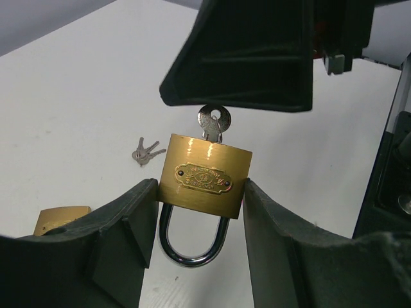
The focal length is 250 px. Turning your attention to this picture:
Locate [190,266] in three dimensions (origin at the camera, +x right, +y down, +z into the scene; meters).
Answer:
(-0.011, 0.069, 0.156)

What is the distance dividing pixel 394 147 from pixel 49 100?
0.553 m

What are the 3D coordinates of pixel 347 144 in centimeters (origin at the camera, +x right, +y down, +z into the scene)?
(20.7, -1.8, 37.1)

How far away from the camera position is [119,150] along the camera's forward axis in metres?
0.363

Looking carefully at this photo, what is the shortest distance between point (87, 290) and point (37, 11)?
725 millimetres

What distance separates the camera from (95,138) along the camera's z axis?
1.234 ft

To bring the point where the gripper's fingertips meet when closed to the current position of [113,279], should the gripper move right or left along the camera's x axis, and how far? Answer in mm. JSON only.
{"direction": "left", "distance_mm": 26}

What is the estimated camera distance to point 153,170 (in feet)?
1.122

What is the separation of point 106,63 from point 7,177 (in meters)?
0.277

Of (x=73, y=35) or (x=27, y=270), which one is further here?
(x=73, y=35)

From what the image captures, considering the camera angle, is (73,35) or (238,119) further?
(73,35)

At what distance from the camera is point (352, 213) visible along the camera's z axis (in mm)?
306

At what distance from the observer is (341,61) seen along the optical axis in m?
0.110

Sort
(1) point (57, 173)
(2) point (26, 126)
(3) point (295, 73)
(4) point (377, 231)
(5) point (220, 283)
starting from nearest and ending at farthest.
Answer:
(3) point (295, 73)
(5) point (220, 283)
(4) point (377, 231)
(1) point (57, 173)
(2) point (26, 126)

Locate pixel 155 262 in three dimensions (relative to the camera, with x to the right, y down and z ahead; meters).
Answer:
(-0.057, 0.115, 0.270)

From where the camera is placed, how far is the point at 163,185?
5.44 inches

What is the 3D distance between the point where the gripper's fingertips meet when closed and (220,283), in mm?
159

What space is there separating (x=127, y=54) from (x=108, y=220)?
1.658 ft

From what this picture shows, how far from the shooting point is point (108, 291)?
0.078m

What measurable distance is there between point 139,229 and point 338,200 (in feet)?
0.936

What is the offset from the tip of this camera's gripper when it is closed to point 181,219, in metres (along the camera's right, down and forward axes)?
(-0.027, 0.059, 0.150)

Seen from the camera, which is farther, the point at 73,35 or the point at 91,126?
the point at 73,35

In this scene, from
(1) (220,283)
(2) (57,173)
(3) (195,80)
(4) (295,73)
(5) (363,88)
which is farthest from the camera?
(5) (363,88)

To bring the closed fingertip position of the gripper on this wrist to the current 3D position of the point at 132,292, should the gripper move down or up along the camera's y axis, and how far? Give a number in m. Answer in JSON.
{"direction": "down", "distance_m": 0.038}

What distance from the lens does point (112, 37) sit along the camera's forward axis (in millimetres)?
552

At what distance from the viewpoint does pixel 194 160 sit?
0.136 meters
